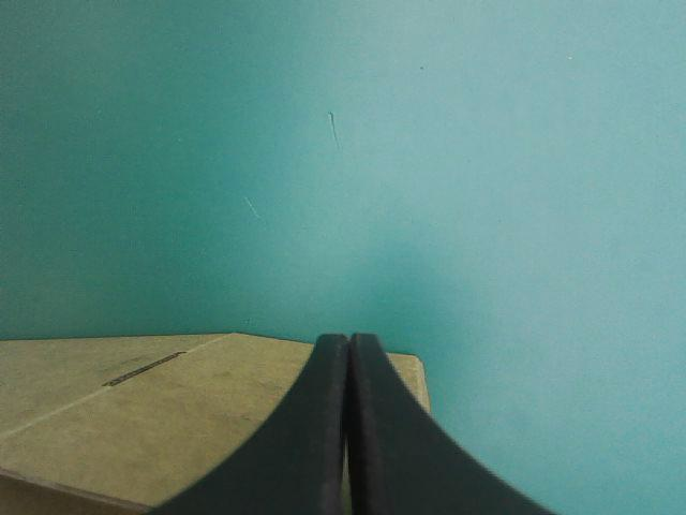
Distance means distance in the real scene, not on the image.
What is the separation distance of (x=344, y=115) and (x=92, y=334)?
0.624 ft

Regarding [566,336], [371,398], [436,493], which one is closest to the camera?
[436,493]

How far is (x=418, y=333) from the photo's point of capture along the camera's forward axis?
11.20 inches

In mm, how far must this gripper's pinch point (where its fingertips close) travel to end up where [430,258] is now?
172

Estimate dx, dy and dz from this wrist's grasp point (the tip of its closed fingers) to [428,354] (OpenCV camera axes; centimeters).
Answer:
(4.5, 3.3, 16.1)

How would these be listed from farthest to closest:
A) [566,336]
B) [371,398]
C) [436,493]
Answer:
[566,336] > [371,398] > [436,493]

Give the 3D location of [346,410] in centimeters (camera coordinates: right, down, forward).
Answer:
(0.1, 3.4, 10.0)

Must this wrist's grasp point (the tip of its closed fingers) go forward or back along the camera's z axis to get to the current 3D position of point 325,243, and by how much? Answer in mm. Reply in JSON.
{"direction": "forward", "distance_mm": 172}

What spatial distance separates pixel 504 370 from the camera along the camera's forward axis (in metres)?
0.278

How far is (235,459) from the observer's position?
72 millimetres

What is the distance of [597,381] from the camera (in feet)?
0.889

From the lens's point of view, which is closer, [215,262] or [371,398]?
[371,398]

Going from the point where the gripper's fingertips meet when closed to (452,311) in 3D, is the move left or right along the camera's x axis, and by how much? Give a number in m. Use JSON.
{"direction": "right", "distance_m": 0.058}

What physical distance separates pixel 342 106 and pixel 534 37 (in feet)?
0.361

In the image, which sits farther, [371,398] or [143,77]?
[143,77]

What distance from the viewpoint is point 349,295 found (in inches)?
11.45

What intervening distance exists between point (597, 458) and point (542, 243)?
0.110 meters

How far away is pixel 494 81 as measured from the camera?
29.0 cm

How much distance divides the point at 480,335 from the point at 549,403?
4.8cm

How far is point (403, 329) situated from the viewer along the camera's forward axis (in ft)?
0.937

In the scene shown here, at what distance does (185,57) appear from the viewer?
31.2cm

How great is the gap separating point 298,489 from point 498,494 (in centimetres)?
2.4

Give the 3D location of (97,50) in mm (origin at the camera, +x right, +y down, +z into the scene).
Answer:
(-149, -110, 324)

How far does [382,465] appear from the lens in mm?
70

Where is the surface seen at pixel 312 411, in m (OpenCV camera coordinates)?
(-0.005, 0.029, 0.085)

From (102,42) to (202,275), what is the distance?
6.15 inches
